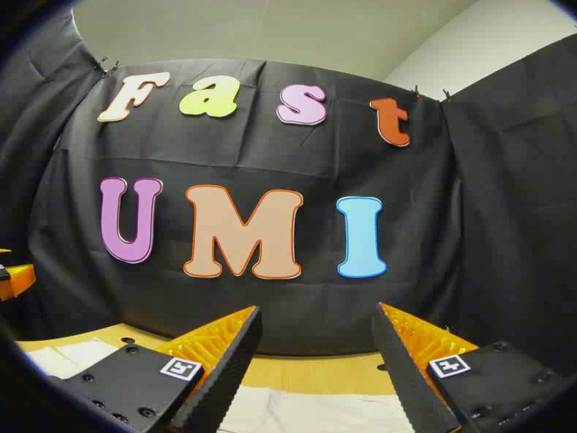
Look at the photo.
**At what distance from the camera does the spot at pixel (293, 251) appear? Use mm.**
The depth is 666 millimetres.

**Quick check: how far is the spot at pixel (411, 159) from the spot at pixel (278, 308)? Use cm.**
About 77.4 centimetres.

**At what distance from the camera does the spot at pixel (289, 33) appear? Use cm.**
Estimated at 146.0 centimetres.

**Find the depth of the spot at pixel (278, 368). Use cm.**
Depth: 58.8 centimetres.

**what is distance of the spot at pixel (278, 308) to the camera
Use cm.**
About 65.6 centimetres.

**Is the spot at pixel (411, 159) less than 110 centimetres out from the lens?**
yes

